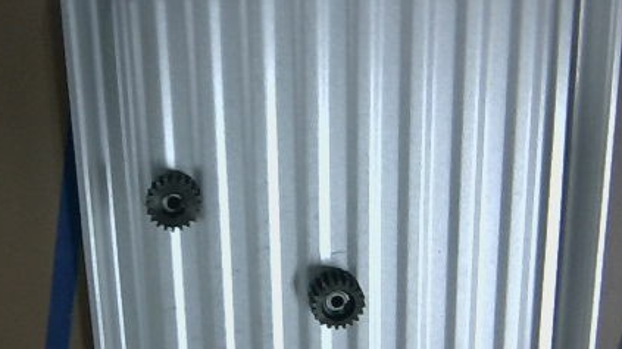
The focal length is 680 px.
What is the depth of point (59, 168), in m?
0.270
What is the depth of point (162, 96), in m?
0.262
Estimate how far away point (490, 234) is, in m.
0.273
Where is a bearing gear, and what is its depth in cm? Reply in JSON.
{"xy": [333, 298], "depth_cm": 27.3}
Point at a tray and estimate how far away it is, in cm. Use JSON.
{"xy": [94, 9], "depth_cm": 25.3}
